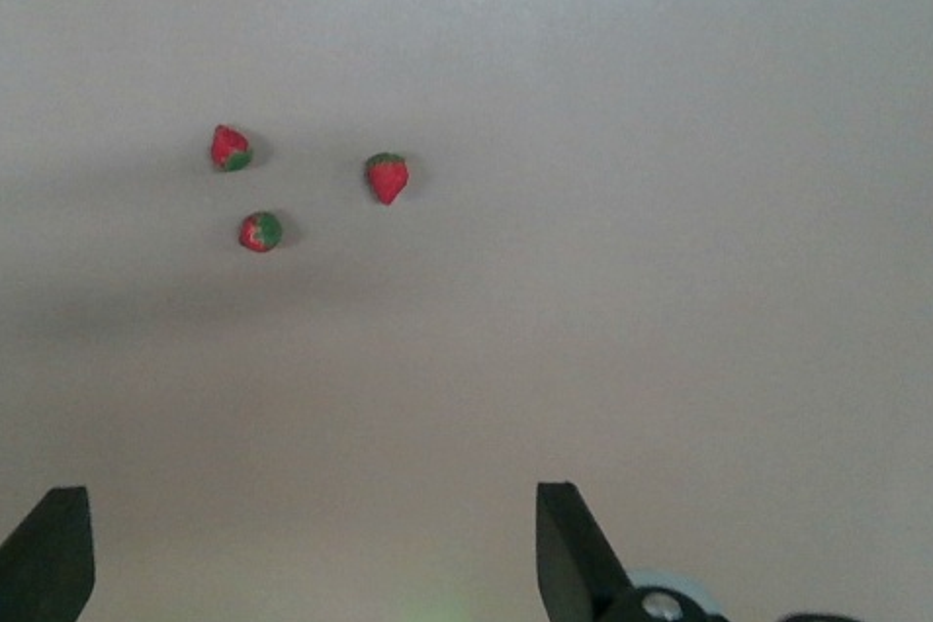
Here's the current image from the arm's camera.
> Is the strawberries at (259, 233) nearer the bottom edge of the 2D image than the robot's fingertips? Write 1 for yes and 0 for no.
0
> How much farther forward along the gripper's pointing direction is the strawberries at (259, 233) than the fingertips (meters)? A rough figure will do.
0.44 m
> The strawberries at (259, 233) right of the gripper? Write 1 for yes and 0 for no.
0
